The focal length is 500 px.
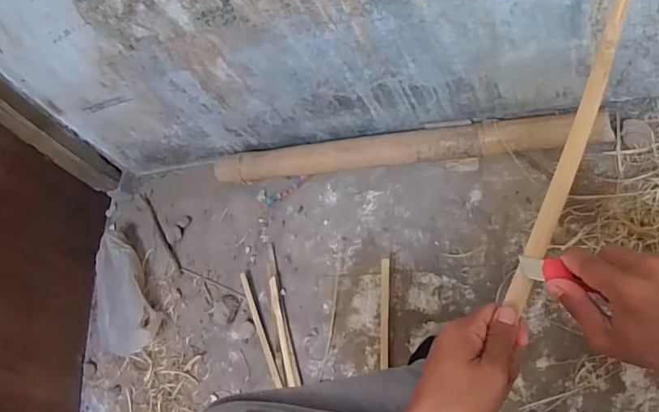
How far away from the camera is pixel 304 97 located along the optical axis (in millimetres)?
949

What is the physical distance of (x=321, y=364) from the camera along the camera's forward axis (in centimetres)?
89.6

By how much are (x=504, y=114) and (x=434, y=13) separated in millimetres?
293

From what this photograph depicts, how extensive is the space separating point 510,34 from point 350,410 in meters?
0.60

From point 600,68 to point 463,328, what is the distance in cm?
24.9

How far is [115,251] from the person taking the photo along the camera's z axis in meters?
1.18

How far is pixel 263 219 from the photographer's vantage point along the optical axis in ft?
3.57

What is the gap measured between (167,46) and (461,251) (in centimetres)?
64.3

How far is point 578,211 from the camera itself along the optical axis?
0.77m

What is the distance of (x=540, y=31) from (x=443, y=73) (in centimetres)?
19.0

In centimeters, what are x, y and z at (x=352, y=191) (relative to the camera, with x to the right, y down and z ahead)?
(4.7, -3.0, 100.9)

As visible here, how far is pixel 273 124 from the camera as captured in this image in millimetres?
1044

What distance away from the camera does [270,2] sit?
72.9 centimetres

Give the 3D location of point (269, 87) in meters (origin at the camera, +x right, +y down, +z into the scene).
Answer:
(-0.120, -0.220, 0.933)

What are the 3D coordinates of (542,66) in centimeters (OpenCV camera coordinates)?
(35.6, -23.8, 76.9)

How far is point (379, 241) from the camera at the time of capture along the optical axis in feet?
3.09

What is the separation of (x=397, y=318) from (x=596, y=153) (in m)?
0.47

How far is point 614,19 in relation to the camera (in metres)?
0.38
